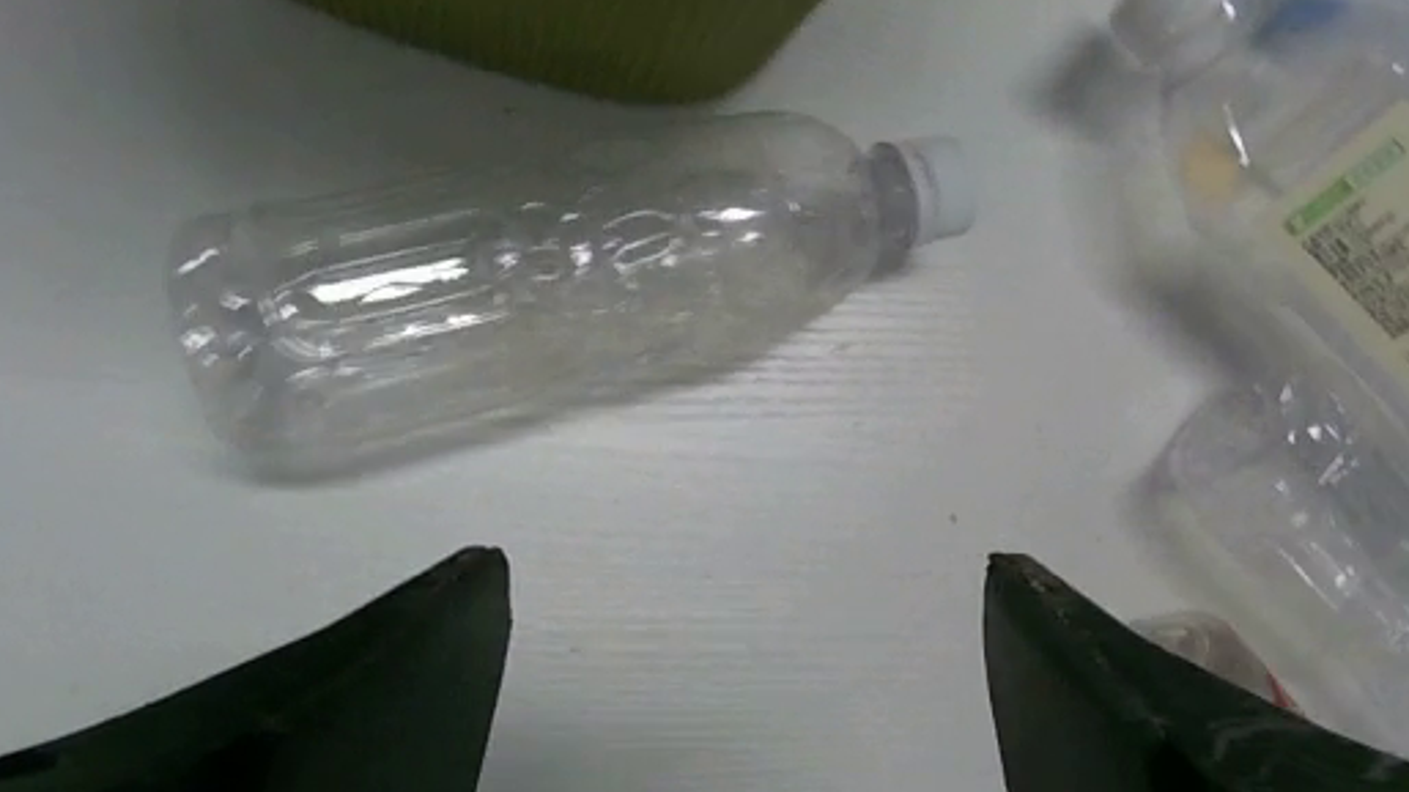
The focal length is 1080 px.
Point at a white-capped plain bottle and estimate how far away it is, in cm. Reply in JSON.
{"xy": [357, 327], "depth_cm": 30.5}
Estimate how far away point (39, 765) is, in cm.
7.5
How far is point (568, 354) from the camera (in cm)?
31.9
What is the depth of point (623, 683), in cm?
31.9
